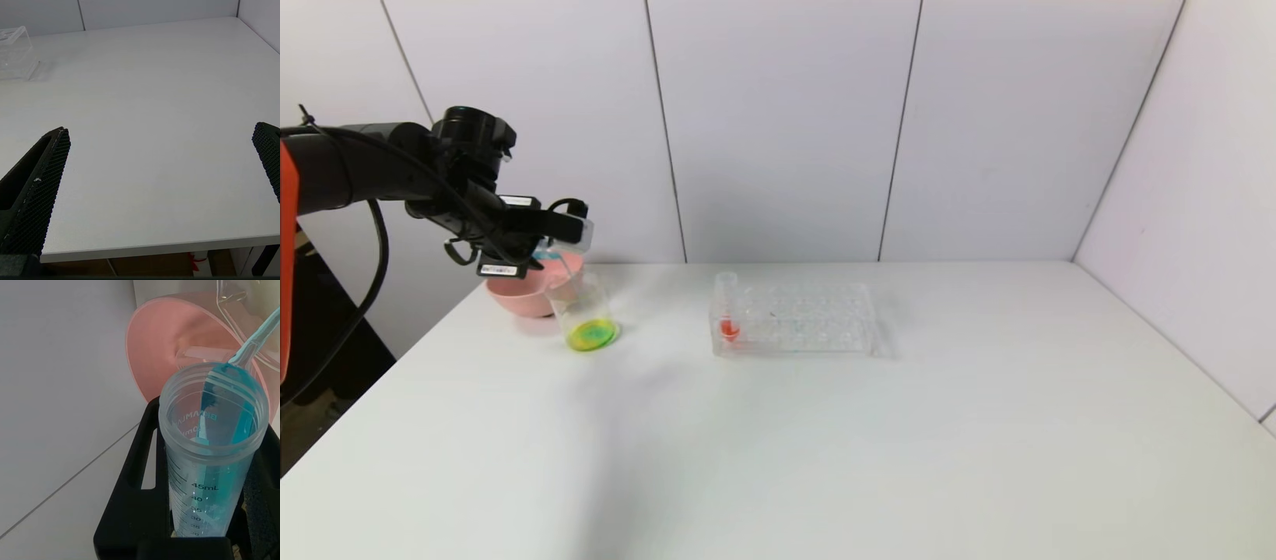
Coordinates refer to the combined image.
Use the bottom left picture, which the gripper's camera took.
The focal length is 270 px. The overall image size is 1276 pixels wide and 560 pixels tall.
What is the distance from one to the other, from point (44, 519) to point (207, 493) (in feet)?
1.15

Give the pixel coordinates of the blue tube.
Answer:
[213, 442]

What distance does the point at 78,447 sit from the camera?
0.38 metres

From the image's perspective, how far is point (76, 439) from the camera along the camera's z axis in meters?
0.37

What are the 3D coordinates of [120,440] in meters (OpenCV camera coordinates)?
(-0.030, 0.032, 0.439)

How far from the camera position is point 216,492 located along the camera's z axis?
0.10 meters

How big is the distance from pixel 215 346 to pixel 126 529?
22.9cm

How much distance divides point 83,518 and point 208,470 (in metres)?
0.41

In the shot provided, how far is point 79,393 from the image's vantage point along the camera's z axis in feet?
1.10

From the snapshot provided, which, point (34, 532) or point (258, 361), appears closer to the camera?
point (258, 361)

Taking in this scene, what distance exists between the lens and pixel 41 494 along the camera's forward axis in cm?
36.9

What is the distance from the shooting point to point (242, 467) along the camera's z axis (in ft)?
0.29

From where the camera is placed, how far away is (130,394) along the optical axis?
0.41m

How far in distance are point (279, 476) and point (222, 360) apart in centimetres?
16.0

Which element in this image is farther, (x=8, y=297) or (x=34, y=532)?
(x=34, y=532)

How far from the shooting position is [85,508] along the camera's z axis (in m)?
0.46

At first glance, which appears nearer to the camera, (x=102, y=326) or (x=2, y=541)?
(x=102, y=326)

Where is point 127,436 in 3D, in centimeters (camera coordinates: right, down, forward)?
(-1.8, 2.6, 44.9)
